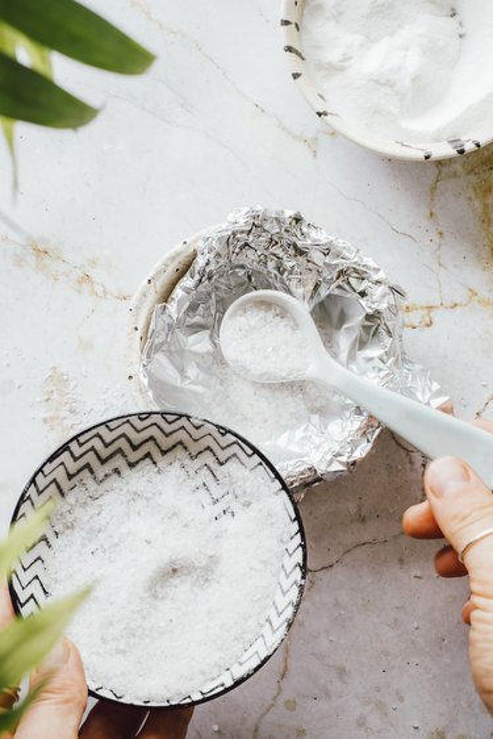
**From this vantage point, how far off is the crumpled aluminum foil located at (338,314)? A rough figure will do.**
54 cm from the camera.

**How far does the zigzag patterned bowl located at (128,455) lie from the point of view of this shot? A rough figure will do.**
I'd say 50 cm.

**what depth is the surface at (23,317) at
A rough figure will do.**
Roughly 55 cm from the viewpoint.

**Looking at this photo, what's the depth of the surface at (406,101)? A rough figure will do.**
Approximately 54 cm.

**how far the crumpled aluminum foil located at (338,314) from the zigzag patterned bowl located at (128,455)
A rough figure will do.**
It comes to 11 cm.

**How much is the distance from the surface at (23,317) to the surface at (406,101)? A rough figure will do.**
Around 19 cm.

